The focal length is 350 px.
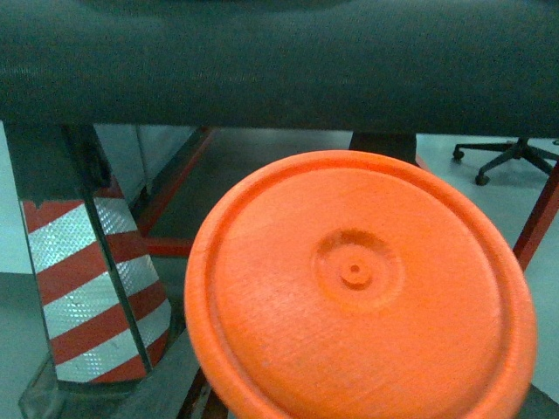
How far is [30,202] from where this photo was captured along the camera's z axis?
21.94 inches

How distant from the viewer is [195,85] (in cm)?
24.9

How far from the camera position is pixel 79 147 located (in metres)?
0.550

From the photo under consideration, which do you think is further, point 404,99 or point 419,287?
point 404,99

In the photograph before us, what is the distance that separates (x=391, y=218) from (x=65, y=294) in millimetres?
718

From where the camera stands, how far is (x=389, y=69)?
0.759 feet

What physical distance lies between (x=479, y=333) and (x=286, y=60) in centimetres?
22.0

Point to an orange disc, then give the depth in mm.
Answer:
[360,292], 62 mm

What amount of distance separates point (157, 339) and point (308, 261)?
31.62 inches

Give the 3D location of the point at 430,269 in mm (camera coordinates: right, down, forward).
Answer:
(26, 9, 63)

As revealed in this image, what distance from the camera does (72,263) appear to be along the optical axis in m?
0.609

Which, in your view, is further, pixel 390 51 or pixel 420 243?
pixel 390 51

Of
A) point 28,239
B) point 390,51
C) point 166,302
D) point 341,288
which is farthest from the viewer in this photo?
point 166,302

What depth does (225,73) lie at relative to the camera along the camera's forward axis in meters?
0.244

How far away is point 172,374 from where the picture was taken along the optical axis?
67mm

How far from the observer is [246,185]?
66mm

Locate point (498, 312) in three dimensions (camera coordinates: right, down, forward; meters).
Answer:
(0.037, 0.017, 0.061)
